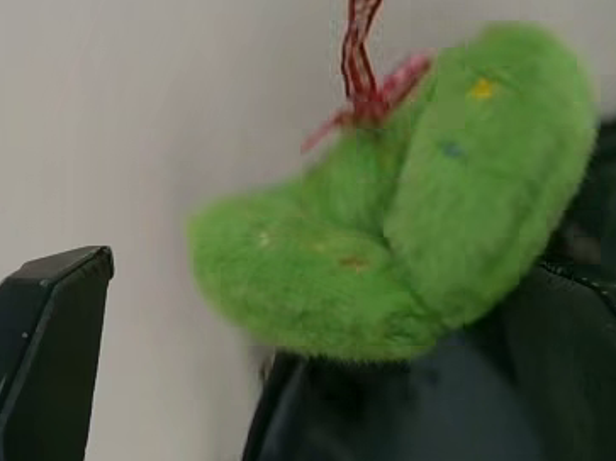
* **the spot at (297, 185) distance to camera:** 12 centimetres.
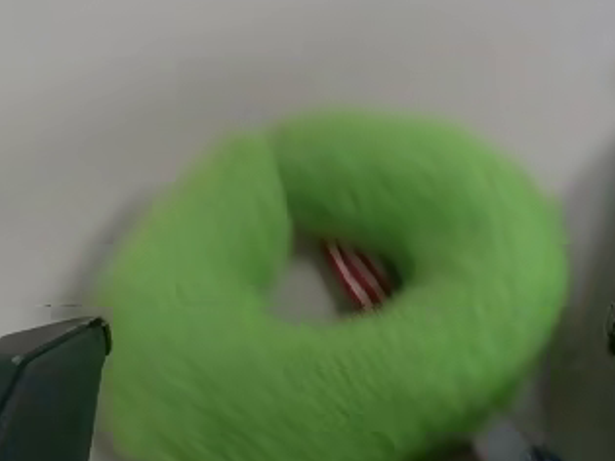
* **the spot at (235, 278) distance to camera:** 12 centimetres.
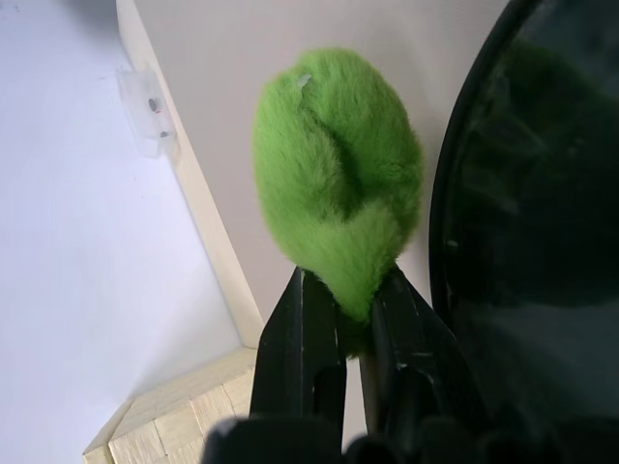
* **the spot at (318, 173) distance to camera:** 7 centimetres.
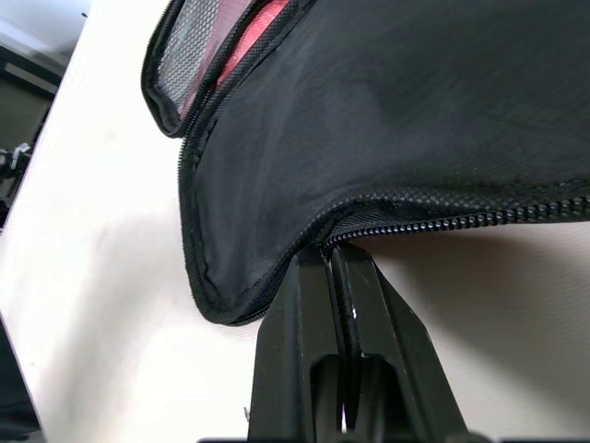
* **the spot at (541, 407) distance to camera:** 8 centimetres.
